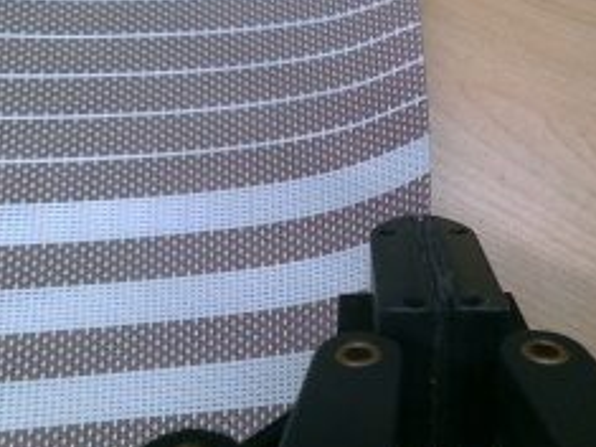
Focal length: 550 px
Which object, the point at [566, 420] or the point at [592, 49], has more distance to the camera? the point at [592, 49]
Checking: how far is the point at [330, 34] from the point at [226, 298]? 8.4 centimetres
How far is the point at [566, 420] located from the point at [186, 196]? 11.7 centimetres
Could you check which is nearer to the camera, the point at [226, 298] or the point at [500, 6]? the point at [226, 298]
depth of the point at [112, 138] 15.9 centimetres
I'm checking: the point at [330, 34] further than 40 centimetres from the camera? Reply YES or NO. NO
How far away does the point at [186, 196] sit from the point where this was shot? 15.3 centimetres
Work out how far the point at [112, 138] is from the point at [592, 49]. 14.8 centimetres
